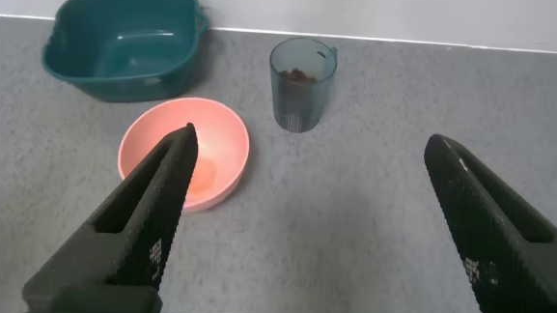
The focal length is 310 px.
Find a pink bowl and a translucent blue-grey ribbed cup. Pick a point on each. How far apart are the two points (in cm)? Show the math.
Pink bowl: at (219, 124), depth ≈ 40.8 cm
Translucent blue-grey ribbed cup: at (302, 59), depth ≈ 42.8 cm
Gap in the image plane ≈ 14.2 cm
Depth gap = 42.8 - 40.8 = 2.0 cm
Distance = sqrt(gap in the image plane^2 + depth gap^2) = sqrt(14.2^2 + 2.0^2) = 14.3 cm
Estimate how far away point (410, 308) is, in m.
0.342
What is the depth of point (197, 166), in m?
0.419
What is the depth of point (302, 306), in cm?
33.9
